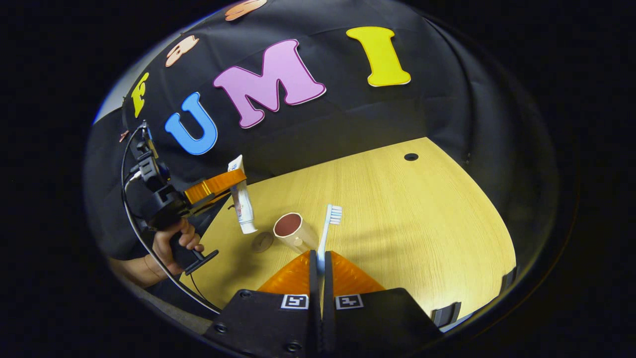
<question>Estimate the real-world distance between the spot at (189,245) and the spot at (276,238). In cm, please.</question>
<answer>Around 29 centimeters.</answer>
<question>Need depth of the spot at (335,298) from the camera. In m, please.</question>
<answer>The camera is 0.06 meters from the spot at (335,298).</answer>
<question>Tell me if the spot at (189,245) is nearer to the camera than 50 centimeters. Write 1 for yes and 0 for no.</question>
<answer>1</answer>
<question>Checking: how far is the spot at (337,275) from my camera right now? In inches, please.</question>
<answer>Roughly 4 inches from the viewpoint.</answer>
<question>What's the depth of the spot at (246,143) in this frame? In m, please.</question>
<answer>It's about 0.64 meters away.</answer>
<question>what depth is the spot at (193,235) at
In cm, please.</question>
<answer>21 centimeters from the camera.</answer>
